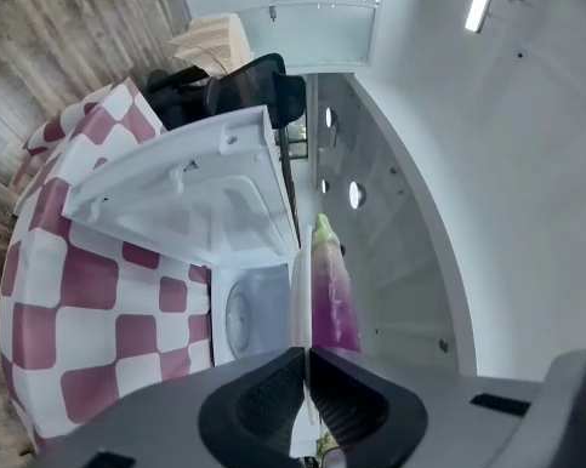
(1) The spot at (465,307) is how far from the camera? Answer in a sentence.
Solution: From the viewpoint of this photo, the spot at (465,307) is 92 cm away.
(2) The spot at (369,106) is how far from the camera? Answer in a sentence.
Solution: From the viewpoint of this photo, the spot at (369,106) is 208 cm away.
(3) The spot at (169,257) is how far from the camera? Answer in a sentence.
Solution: From the viewpoint of this photo, the spot at (169,257) is 33 cm away.
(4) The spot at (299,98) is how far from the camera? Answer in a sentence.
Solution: From the viewpoint of this photo, the spot at (299,98) is 97 cm away.
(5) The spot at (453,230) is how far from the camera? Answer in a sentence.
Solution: From the viewpoint of this photo, the spot at (453,230) is 115 cm away.
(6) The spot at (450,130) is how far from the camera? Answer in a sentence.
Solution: From the viewpoint of this photo, the spot at (450,130) is 173 cm away.
